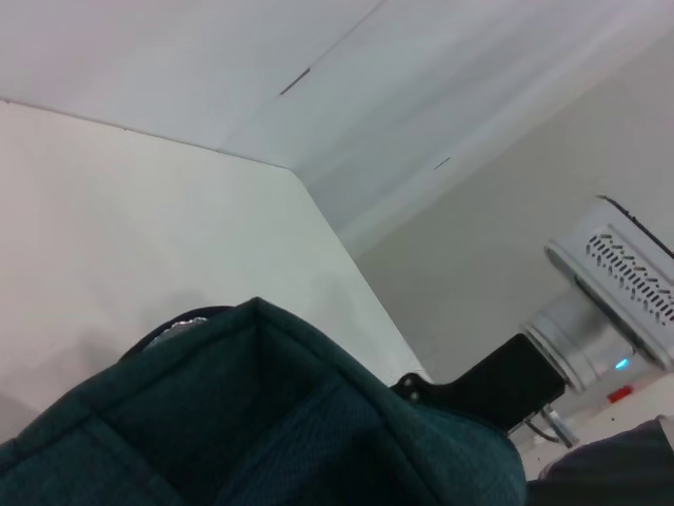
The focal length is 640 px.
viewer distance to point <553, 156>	1.7 metres
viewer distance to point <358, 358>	0.7 metres
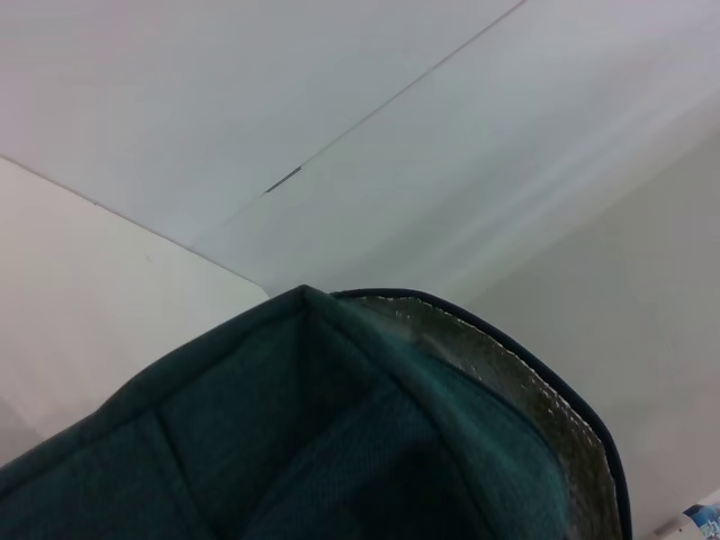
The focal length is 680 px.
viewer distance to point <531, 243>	1.6 metres
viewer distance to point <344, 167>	0.7 metres
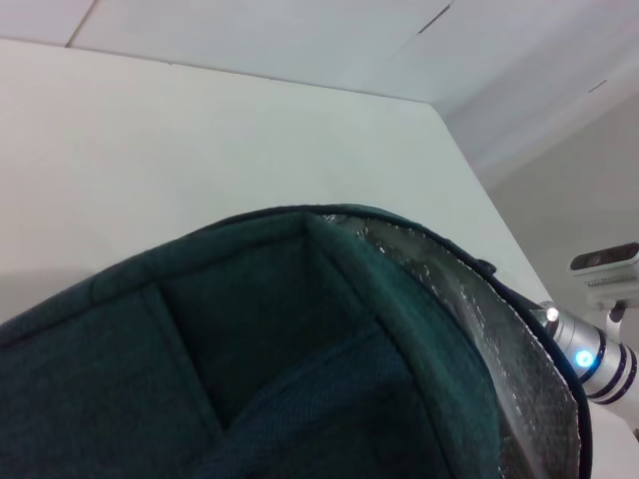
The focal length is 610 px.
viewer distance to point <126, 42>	0.5 metres
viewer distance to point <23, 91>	0.4 metres
